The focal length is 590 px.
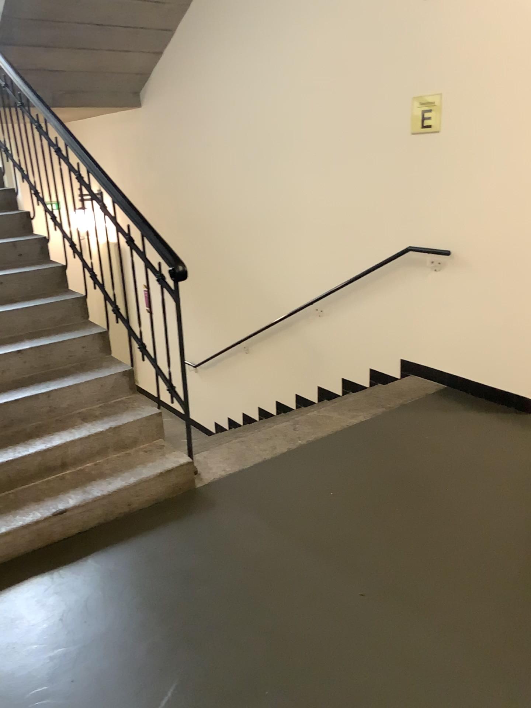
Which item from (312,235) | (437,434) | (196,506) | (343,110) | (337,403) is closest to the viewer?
(196,506)

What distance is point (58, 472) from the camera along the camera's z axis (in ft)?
8.79

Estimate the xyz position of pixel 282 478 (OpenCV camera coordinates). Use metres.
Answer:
(0.09, 0.65, 2.87)

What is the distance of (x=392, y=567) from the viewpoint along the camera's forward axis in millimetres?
2215

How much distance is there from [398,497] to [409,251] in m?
1.88

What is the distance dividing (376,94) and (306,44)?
804 mm

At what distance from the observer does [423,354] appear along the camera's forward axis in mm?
4031

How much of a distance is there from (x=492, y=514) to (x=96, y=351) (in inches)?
85.8

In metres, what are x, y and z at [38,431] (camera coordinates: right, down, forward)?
(-1.07, 0.40, 2.78)

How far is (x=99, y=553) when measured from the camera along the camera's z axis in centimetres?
235

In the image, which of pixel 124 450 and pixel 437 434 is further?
pixel 437 434

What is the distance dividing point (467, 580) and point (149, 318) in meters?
1.93

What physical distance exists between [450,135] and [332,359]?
6.33ft

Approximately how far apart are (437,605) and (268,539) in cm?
71

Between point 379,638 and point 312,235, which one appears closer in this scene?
point 379,638

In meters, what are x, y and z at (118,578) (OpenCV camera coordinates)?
(-0.55, 0.87, 2.21)

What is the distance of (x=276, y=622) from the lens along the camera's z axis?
6.46ft

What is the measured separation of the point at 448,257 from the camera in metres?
3.68

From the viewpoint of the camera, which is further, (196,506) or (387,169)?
(387,169)

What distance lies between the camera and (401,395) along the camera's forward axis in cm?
378

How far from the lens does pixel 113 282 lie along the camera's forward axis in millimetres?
3332

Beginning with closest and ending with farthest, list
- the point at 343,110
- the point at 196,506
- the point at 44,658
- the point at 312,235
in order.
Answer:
the point at 44,658
the point at 196,506
the point at 343,110
the point at 312,235

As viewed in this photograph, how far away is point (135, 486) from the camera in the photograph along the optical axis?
2.63 m
